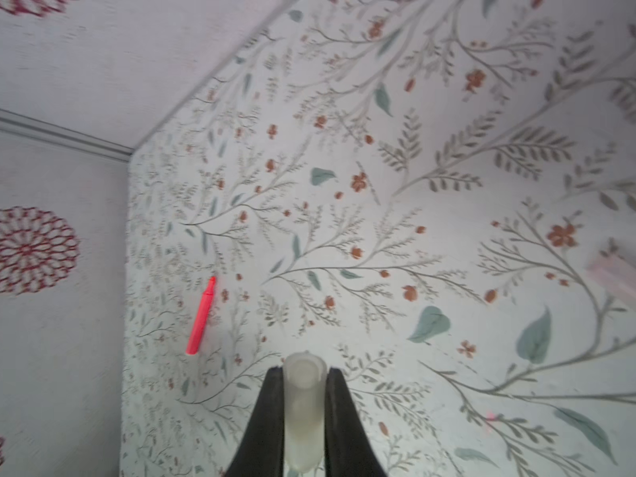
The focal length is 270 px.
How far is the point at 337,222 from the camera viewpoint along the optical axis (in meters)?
0.259

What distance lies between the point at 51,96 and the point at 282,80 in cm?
50.1

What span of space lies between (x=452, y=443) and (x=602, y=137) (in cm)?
20.1

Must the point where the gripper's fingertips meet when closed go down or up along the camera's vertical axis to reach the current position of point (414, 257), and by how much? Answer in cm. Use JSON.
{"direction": "up", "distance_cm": 3.4}

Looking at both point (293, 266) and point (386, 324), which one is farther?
point (293, 266)

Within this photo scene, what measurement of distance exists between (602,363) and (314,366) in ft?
0.552

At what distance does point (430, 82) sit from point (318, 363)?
8.56 inches

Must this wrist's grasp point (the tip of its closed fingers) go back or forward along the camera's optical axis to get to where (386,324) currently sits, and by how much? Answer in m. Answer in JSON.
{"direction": "forward", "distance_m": 0.129}

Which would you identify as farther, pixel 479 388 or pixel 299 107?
pixel 299 107

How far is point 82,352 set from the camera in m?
0.581

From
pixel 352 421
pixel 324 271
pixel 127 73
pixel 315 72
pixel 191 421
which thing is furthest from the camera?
pixel 127 73

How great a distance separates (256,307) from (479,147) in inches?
10.53

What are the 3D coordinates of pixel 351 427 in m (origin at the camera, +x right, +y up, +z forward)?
(0.007, -0.041, 0.063)

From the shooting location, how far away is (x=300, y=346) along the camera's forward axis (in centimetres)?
27.8

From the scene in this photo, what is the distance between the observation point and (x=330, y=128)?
27.0cm

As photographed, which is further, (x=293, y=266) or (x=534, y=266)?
(x=293, y=266)

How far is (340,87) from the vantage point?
0.872 ft

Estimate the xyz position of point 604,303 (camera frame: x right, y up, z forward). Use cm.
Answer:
(15.5, -3.3, 15.3)

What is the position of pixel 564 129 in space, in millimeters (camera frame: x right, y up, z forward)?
(148, 61, 166)

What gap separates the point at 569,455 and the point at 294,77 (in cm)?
36.5

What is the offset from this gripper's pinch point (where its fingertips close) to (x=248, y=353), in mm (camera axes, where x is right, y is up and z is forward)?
(-80, -84, 231)

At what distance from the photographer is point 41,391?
1.716 ft

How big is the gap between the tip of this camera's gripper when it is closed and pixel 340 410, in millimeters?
31

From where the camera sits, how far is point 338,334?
25.2 cm

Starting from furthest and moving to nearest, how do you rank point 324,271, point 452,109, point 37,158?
point 37,158 > point 324,271 > point 452,109

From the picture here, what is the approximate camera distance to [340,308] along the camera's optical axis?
0.251 metres

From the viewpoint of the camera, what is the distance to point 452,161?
20.1cm
